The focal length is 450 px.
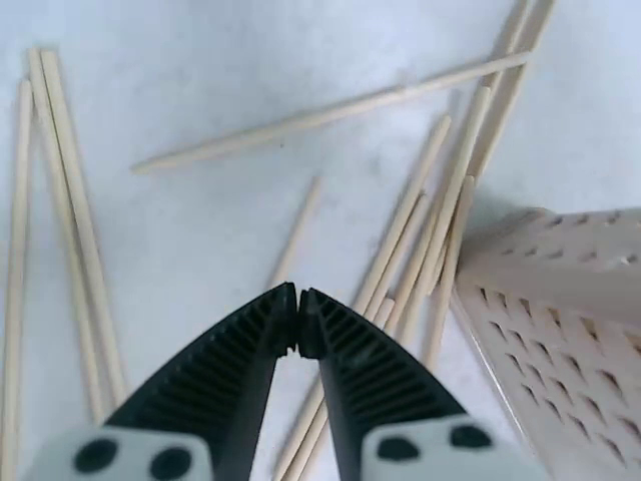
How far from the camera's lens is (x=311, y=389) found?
21.9 cm

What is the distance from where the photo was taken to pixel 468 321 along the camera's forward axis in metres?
0.228

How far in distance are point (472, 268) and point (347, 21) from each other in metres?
0.135

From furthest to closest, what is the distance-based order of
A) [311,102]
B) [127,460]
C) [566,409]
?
[311,102], [566,409], [127,460]

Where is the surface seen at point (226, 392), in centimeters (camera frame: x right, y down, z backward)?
(-1.8, 3.2, -9.3)

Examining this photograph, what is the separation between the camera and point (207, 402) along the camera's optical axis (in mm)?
89

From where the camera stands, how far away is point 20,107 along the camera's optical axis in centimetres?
20.3

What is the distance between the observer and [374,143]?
0.739 ft

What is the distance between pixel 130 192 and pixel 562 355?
0.186 meters

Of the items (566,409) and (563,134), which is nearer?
(566,409)

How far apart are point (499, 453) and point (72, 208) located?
0.650 feet

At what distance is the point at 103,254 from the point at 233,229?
59 mm

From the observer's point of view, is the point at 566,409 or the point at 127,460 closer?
the point at 127,460

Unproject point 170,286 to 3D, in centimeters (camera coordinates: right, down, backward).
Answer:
(-6.7, 2.4, -21.1)

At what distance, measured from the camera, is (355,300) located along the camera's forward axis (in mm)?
222

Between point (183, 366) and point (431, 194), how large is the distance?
163mm

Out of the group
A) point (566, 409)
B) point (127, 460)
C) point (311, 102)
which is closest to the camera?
point (127, 460)

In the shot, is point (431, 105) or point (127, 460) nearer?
point (127, 460)

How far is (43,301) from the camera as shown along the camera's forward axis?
8.00 inches

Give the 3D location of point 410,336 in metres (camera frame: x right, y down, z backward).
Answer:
(0.047, 0.050, -0.224)

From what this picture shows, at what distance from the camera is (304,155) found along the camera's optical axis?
220mm

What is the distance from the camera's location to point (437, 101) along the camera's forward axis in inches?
9.08

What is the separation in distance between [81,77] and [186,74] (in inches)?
1.83
